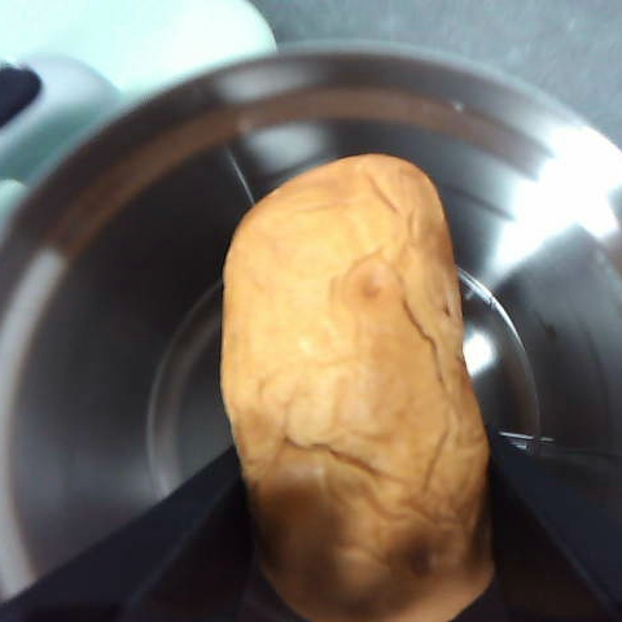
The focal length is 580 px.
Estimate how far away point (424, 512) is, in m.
0.095
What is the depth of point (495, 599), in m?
0.117
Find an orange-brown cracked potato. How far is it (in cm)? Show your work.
Pixel: (349, 395)
Opposite edges: (230, 419), (469, 376)
Span in the image = √((469 - 230)² + (419 - 376)²) = 243 px
Physical span ≈ 4.3 cm
Depth = focal length · physical span / span in the image = 580 · 4.3 / 243 = 10.3 cm
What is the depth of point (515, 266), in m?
0.149
